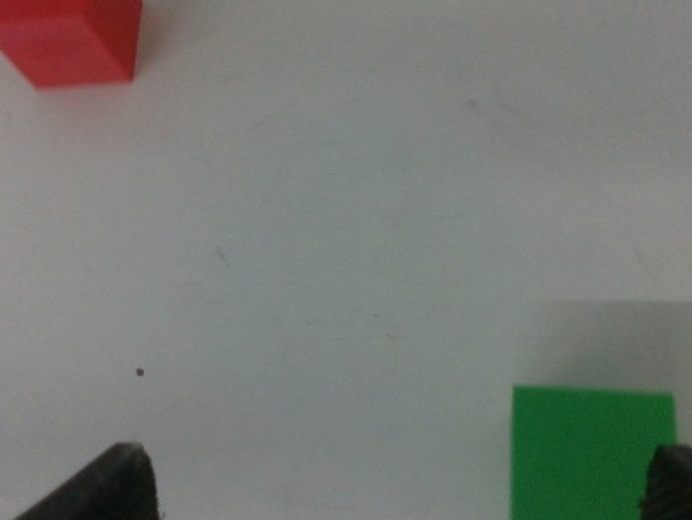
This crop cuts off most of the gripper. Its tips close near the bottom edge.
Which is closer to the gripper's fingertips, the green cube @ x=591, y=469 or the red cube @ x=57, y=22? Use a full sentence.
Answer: Given the green cube @ x=591, y=469 and the red cube @ x=57, y=22, the closer one to the gripper is the green cube.
